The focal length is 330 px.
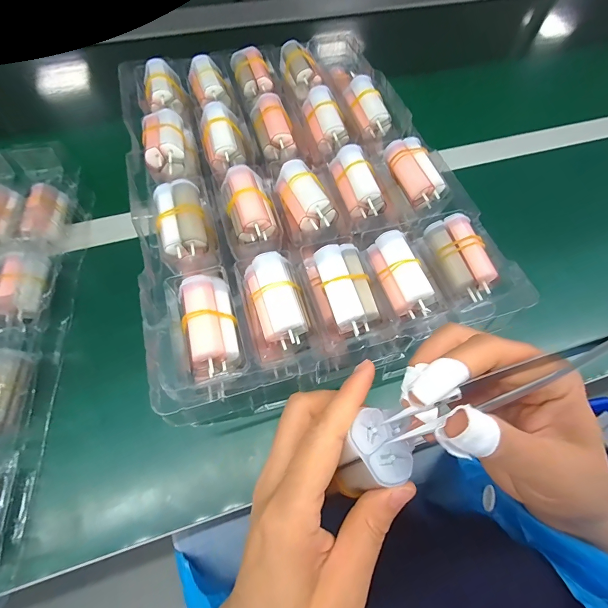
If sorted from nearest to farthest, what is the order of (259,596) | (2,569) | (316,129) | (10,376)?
1. (259,596)
2. (2,569)
3. (10,376)
4. (316,129)

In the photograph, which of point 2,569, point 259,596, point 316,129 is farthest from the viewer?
point 316,129

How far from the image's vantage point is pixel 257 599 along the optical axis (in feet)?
0.467

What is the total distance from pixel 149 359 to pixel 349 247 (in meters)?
0.172

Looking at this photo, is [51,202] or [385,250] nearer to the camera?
[385,250]

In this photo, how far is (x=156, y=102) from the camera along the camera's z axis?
344 millimetres

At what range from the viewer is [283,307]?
0.779 ft

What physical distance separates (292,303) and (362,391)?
91 millimetres

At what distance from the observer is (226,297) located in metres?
0.247

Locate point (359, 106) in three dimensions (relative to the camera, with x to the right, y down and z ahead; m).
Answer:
(0.057, -0.203, 0.344)

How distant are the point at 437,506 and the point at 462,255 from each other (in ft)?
0.587

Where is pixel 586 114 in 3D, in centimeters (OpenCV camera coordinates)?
(86.0, -57.6, 101.8)

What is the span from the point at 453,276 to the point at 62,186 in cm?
41.4

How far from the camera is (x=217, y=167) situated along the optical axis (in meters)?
0.317

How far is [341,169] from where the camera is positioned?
0.306m

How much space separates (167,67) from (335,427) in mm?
415

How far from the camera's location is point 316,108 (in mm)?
334

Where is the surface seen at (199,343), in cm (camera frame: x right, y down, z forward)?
(-6.9, 2.6, 21.9)

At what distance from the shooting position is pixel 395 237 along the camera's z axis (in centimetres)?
26.2

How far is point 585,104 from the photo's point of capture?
1008mm

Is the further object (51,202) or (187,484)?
(51,202)

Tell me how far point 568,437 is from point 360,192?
217 millimetres
